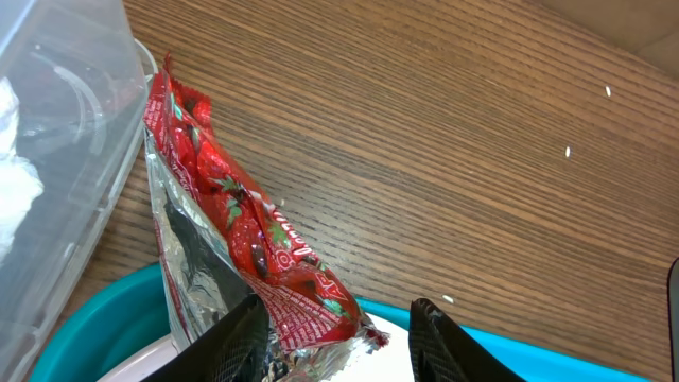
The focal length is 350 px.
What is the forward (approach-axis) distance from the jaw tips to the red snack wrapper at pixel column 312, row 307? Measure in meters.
About 0.005 meters.
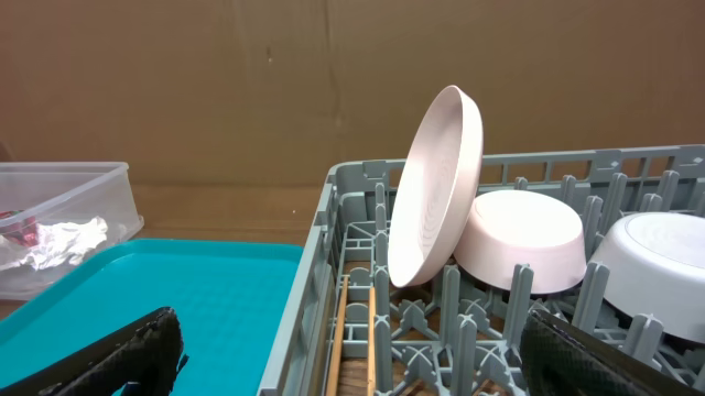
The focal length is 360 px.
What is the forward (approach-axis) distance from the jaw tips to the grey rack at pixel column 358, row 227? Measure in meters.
About 0.340 meters.
